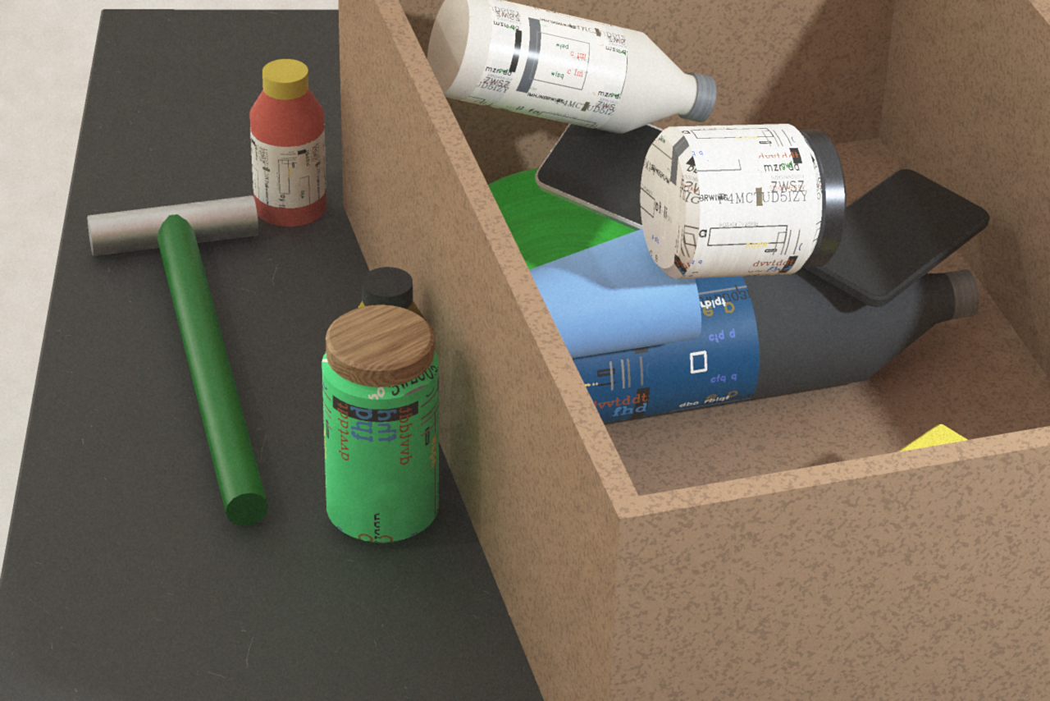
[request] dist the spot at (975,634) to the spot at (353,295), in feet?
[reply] 1.8
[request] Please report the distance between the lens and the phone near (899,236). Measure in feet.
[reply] 5.5
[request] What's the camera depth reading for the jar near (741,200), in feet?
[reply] 4.9
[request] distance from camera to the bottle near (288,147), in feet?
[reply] 5.9
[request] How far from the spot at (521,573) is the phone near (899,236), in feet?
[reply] 1.2
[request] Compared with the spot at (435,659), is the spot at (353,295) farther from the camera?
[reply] yep
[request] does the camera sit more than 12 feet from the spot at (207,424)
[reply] nope
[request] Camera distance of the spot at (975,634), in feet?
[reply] 4.5
